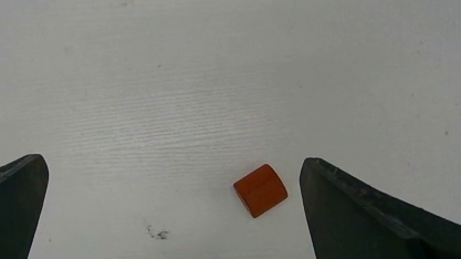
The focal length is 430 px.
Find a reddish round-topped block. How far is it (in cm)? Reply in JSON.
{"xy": [260, 188], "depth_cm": 30.5}
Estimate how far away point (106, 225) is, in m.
0.32
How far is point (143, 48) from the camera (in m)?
0.34
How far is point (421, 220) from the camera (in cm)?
9.0
